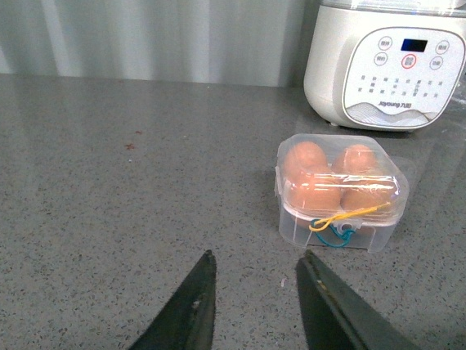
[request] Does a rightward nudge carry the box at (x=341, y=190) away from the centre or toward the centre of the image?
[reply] Away from the centre
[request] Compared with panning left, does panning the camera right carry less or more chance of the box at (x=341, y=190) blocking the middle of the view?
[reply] More
